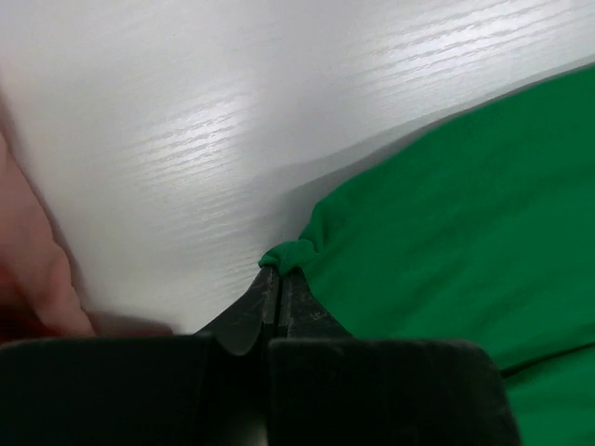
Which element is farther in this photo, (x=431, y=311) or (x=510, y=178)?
(x=431, y=311)

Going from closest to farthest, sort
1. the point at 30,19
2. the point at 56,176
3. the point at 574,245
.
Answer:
the point at 30,19 → the point at 56,176 → the point at 574,245

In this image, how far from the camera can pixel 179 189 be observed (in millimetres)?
171

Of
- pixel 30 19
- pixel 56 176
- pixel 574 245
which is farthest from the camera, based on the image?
pixel 574 245

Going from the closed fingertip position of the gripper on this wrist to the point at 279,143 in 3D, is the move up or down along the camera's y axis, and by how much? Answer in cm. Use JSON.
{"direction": "up", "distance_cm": 5.5}

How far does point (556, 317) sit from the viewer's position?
0.200 metres

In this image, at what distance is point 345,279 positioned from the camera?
0.187 m

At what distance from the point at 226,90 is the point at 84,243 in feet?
0.338

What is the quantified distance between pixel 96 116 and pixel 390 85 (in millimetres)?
129

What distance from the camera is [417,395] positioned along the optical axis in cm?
3.0

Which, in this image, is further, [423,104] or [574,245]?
[574,245]

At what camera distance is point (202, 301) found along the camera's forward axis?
193 millimetres

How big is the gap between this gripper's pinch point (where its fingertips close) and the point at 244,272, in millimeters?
45

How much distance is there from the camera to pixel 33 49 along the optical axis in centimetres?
14.8

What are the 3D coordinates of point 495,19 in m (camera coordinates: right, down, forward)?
(0.082, -0.088, 0.151)

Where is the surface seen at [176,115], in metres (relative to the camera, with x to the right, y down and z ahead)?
(-0.055, -0.050, 0.159)

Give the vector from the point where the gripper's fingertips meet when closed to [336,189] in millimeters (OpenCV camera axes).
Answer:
(23, -35, 23)

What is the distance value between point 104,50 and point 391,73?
4.78 inches

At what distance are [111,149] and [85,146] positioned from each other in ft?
0.036

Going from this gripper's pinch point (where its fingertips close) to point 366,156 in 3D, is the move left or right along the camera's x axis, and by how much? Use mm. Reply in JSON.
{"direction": "right", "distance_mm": 37}

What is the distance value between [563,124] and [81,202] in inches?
9.00

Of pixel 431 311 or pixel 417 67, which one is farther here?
pixel 431 311

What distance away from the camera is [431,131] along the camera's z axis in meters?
0.165

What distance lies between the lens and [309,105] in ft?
0.527

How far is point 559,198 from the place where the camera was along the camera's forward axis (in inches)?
7.05

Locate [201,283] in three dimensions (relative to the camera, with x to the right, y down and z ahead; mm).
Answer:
(-51, 29, 189)

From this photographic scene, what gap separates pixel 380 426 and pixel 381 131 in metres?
0.153
